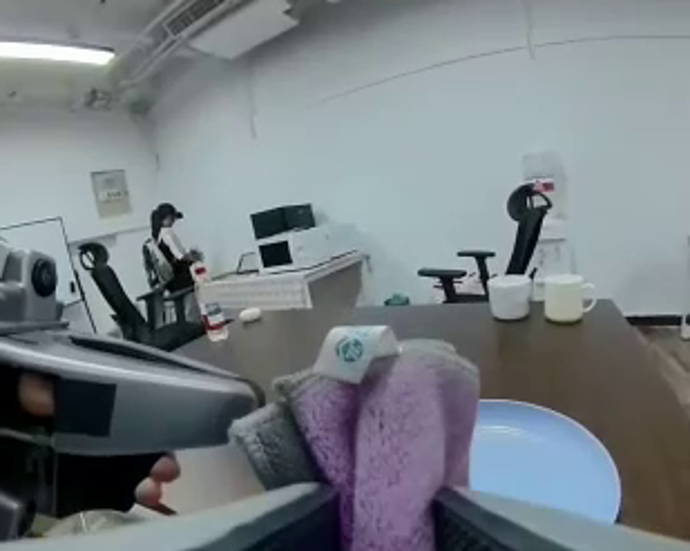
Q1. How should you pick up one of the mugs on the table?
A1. Grip it gently by its handle or sides and keep it upright in case there is liquid inside.

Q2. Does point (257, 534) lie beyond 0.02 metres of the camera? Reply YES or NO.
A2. YES

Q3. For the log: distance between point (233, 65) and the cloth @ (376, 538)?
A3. 4.49 metres

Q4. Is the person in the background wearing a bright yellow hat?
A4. No, the person's hat is dark, not bright yellow.

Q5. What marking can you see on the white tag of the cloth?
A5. The white tag has a round green logo printed on it.

